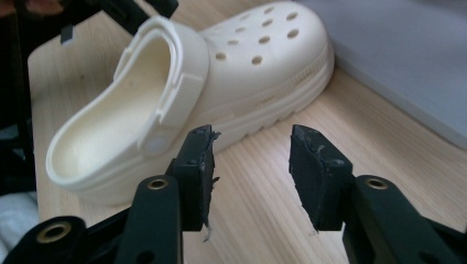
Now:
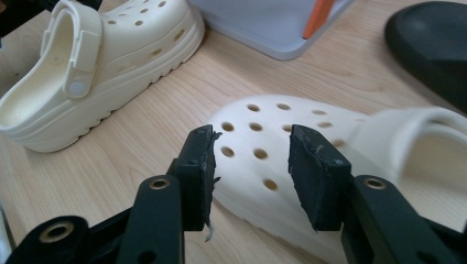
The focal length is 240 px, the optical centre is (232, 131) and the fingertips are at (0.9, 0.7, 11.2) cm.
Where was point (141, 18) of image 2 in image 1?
[260, 52]
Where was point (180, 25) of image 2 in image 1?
[309, 67]
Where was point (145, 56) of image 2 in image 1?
[252, 104]
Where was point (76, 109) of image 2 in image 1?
[147, 166]
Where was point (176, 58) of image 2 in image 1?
[289, 108]
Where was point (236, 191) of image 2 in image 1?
out of view
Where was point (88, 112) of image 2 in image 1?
[160, 168]
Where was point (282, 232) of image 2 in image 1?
out of view
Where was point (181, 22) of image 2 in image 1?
[311, 63]
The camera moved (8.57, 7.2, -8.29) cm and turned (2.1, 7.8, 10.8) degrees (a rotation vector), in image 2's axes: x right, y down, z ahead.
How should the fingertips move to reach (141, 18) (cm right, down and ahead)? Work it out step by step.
Same point in image 1: (260, 52)
Lens distortion: small
Corrected for the turn = (260, 52) rotated by (-2.1, -7.8, -10.8) degrees = (213, 61)
Shift in x = 213 - 141 = 72 px
Pixels from centre = 213 - 232 = -19 px
Depth = (focal length * move right - pixels from centre * move ahead) / shift = (240 * 8.57 - (-19) * (-8.29)) / 72 = (2056.8 - 157.51) / 72 = 1899.29 / 72 = 26.4 cm
Right of the camera: about -10.1 cm
Down from the camera: about -12.6 cm
Offset = (right, down, depth) - fingertips = (-10.1, -12.6, 26.4) - (0.9, 0.7, 11.2) = (-11.0, -13.3, 15.2) cm
Between the fingers? no
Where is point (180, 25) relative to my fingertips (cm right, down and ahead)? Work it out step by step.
Same point in image 1: (309, 67)
Lens distortion: small
Corrected for the turn = (309, 67) rotated by (-2.1, -7.8, -10.8) degrees = (262, 68)
Shift in x = 262 - 180 = 82 px
Pixels from centre = 262 - 232 = 30 px
Depth = (focal length * move right - pixels from centre * move ahead) / shift = (240 * 8.57 - 30 * (-8.29)) / 82 = (2056.8 - (-248.7)) / 82 = 2305.5 / 82 = 28.1 cm
Right of the camera: about -6.3 cm
Down from the camera: about -12.5 cm
Offset = (right, down, depth) - fingertips = (-6.3, -12.5, 28.1) - (0.9, 0.7, 11.2) = (-7.2, -13.2, 16.9) cm
Between the fingers? no
